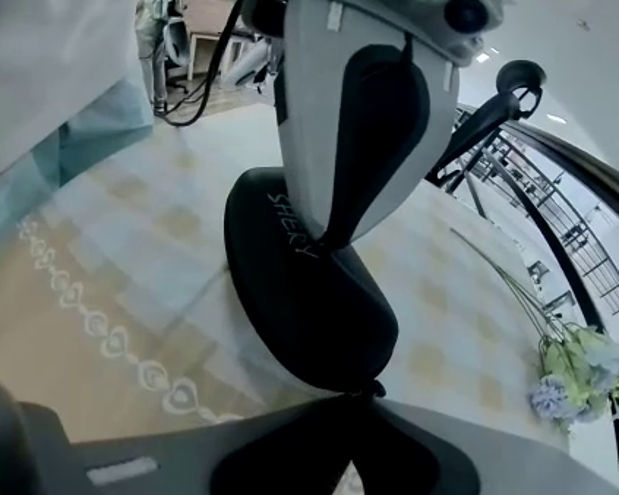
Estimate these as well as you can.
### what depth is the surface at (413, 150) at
Roughly 3.7 inches from the viewpoint.

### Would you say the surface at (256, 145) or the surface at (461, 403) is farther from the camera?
Looks like the surface at (256, 145).

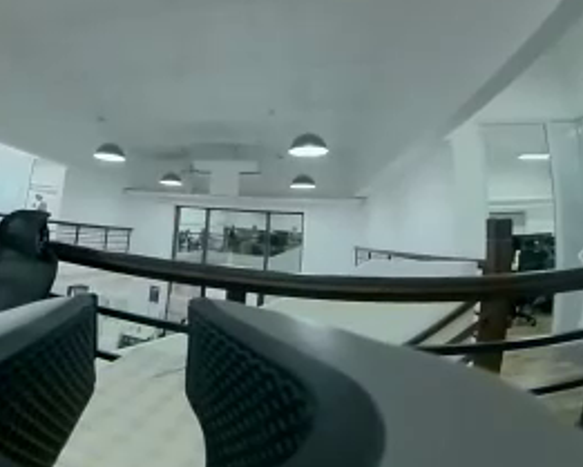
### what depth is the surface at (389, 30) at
Roughly 142.0 inches from the viewpoint.

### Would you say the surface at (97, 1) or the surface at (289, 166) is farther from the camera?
Looks like the surface at (289, 166).

